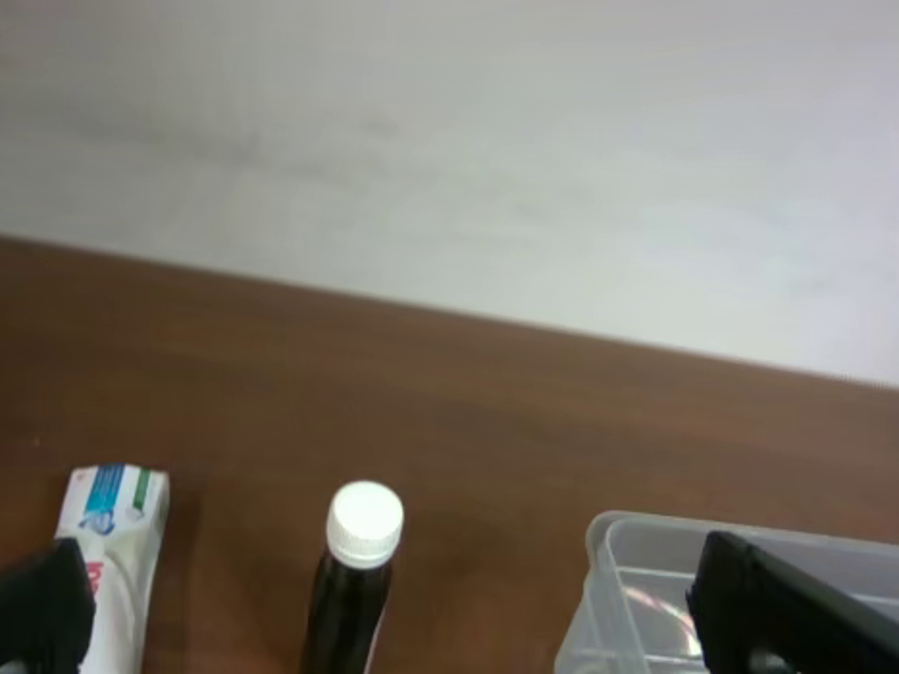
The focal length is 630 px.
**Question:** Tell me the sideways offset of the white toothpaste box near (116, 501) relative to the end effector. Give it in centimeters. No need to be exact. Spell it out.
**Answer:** left fifteen centimetres

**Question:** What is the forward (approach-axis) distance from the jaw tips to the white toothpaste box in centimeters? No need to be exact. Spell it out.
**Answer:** eighteen centimetres

